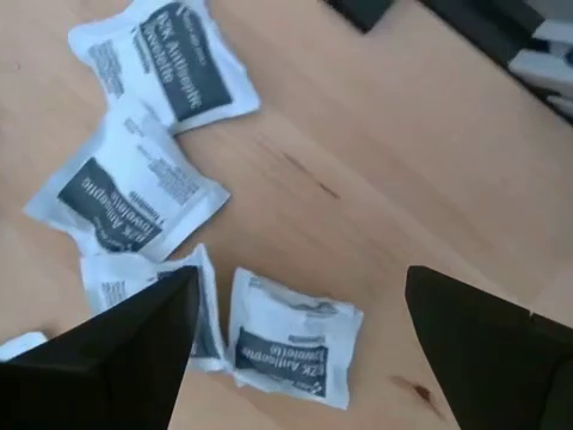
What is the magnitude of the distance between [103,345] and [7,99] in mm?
123

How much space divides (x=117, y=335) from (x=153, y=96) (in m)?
0.093

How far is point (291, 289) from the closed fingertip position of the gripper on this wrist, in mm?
35

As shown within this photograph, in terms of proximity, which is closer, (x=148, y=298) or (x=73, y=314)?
(x=148, y=298)

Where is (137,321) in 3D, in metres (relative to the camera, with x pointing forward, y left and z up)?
(0.070, 0.027, -0.020)

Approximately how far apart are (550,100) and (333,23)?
0.082 m

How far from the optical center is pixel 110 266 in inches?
5.44

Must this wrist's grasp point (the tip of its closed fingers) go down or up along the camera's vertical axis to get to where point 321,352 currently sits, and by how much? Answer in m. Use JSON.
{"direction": "down", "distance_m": 0.028}

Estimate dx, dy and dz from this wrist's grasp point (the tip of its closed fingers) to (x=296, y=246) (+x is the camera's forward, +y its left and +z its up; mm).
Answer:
(34, 2, 8)

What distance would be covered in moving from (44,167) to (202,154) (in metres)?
0.059

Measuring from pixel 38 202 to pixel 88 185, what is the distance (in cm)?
1.7

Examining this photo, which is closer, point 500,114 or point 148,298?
point 148,298

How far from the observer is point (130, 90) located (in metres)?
0.132

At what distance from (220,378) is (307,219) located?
7.0 cm

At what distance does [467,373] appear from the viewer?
81mm

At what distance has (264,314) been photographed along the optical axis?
0.449 ft

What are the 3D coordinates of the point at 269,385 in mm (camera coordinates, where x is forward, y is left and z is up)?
(142, 7, -63)

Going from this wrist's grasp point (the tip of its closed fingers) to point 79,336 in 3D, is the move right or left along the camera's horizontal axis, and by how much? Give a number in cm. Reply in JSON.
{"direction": "left", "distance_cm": 4.1}

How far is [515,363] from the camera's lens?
0.223 ft

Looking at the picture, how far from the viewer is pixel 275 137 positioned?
140mm

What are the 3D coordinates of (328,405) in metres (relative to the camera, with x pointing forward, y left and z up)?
(0.149, -0.016, -0.074)

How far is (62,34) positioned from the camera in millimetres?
136

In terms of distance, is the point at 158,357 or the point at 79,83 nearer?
the point at 158,357

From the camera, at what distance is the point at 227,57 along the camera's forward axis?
0.129m

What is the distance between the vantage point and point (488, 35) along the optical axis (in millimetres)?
137
